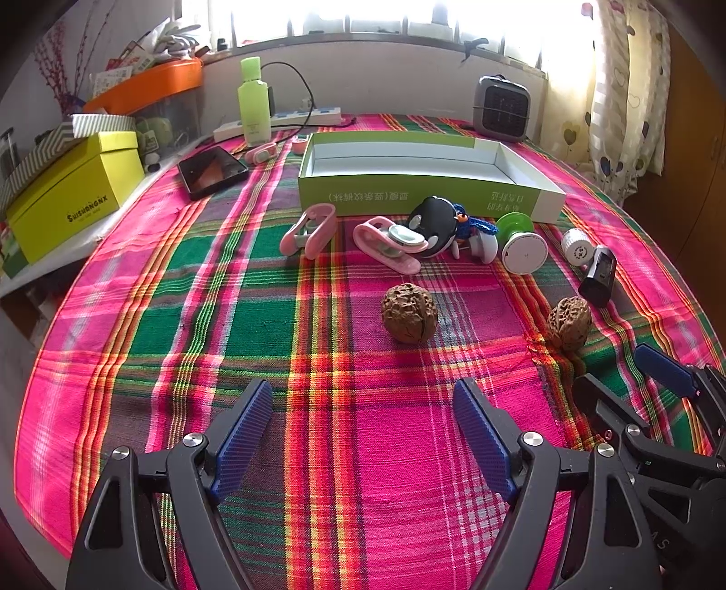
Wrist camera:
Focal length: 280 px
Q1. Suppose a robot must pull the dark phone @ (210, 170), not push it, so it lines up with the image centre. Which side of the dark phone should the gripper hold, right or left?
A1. right

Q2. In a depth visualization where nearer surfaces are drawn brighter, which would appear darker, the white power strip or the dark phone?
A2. the white power strip

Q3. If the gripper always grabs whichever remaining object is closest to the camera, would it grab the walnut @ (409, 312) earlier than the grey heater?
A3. yes

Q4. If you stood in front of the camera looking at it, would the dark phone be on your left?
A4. no

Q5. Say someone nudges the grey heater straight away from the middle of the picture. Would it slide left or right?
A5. right

